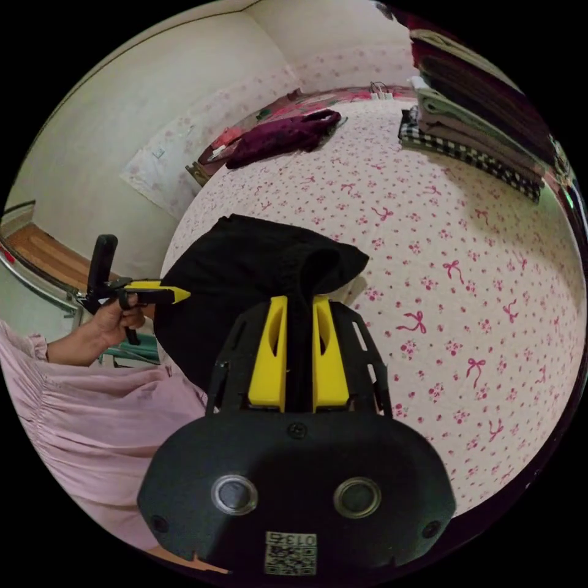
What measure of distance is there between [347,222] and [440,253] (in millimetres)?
176

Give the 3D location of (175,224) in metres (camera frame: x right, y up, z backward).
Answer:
(-1.499, 0.950, -1.816)

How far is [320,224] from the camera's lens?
327 millimetres

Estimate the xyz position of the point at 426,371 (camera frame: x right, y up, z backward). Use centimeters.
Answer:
(17.7, -9.6, -17.6)

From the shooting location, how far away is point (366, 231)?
0.279 meters

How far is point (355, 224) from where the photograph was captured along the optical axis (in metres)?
0.293

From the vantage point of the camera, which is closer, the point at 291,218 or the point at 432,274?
the point at 432,274

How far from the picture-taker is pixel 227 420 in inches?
1.87

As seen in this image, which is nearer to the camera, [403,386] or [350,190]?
[403,386]

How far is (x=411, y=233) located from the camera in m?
0.243

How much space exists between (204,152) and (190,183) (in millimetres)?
437

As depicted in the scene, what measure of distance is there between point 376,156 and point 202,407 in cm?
73.4

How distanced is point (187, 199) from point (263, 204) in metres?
2.060

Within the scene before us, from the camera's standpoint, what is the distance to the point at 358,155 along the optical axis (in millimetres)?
364

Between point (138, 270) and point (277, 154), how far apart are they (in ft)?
7.620

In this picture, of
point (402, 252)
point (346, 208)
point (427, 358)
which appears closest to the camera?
point (427, 358)

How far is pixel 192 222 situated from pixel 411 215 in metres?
0.752

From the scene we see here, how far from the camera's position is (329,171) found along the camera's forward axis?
37.7 cm

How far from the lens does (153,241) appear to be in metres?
1.720

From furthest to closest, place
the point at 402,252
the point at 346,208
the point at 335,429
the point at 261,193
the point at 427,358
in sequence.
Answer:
the point at 261,193 > the point at 346,208 > the point at 402,252 > the point at 427,358 > the point at 335,429

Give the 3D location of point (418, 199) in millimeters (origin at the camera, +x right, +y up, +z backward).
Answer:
(248, 196, -255)

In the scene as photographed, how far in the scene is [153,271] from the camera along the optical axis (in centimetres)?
191.9

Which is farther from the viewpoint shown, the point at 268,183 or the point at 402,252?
the point at 268,183
